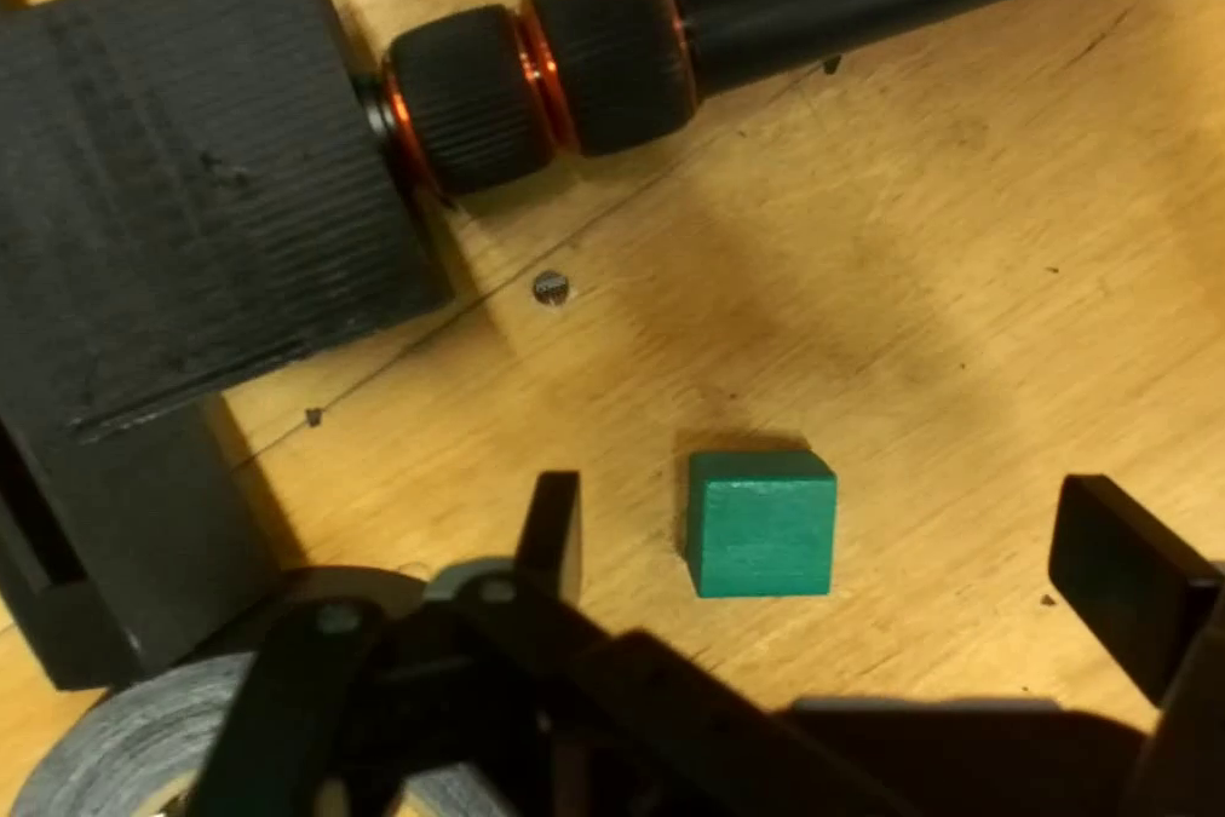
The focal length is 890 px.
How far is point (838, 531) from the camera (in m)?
0.247
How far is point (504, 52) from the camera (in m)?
0.170
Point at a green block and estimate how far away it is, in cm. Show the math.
Position in the image: (765, 527)
Edge pixels: (760, 450), (760, 597)
Span in pixels = 597 - 450 = 147 px
True span ~ 3.7 cm
Depth = focal length * true span / span in pixels = 890 * 3.7 / 147 = 22.4 cm
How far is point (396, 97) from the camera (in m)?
0.171
